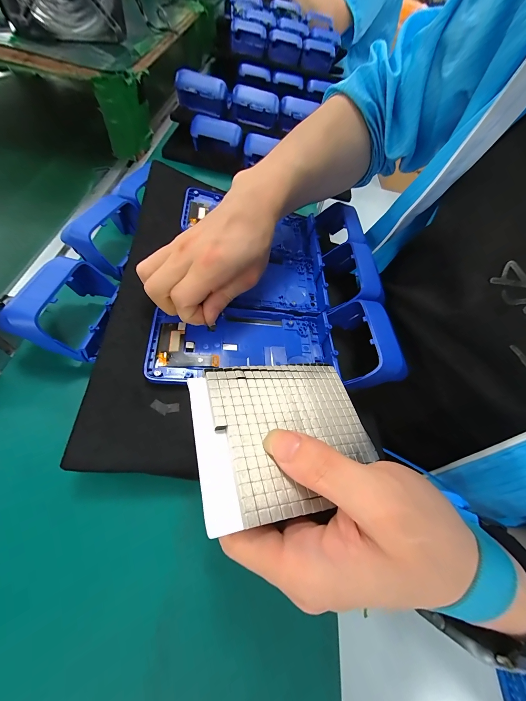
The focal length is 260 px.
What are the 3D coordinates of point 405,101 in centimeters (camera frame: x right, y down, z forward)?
(13.6, -23.8, 25.1)

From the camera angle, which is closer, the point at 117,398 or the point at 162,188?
the point at 117,398

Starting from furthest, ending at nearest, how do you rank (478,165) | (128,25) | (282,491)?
(128,25) > (478,165) > (282,491)

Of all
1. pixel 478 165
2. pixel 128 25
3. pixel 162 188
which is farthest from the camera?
pixel 128 25

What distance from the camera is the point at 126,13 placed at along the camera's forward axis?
1.344ft

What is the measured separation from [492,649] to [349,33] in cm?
132.4

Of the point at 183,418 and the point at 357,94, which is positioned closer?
the point at 183,418

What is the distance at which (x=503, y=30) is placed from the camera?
19.0cm

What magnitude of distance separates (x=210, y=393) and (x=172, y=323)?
0.114 meters

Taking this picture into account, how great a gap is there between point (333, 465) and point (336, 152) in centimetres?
29.9

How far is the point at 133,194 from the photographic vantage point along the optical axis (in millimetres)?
306

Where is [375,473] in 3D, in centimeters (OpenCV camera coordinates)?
(5.1, 5.6, 12.0)

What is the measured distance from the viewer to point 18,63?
1.122 ft

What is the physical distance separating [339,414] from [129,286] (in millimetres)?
227

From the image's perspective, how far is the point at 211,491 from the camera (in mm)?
122

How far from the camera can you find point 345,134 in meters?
0.270

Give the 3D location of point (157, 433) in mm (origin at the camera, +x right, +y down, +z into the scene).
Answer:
(-79, 62, 197)

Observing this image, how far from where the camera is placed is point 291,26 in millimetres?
651

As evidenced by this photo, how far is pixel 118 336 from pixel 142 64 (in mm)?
460

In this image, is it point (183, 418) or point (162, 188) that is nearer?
point (183, 418)

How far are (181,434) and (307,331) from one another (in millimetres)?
154

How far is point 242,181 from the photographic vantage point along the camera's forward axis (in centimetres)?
24.5

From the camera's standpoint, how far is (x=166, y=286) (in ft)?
0.703
